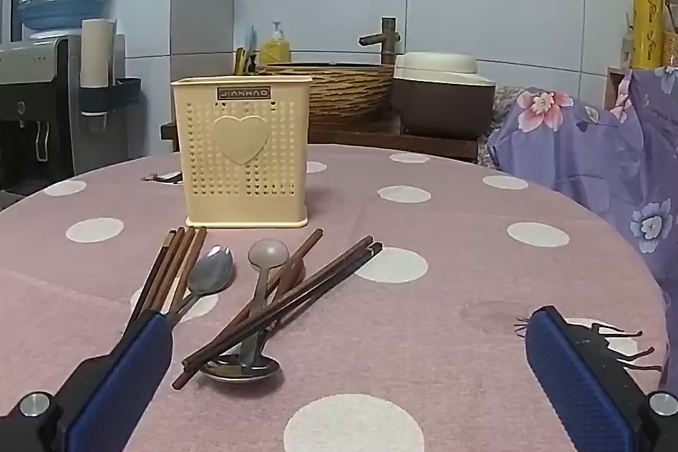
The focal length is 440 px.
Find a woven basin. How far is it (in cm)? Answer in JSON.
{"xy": [344, 90], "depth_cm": 101.9}
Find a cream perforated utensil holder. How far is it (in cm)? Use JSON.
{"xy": [240, 129], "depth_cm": 42.4}
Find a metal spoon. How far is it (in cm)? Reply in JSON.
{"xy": [212, 271], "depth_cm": 33.6}
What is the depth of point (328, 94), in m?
1.015
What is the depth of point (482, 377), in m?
0.242
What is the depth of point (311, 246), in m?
0.416
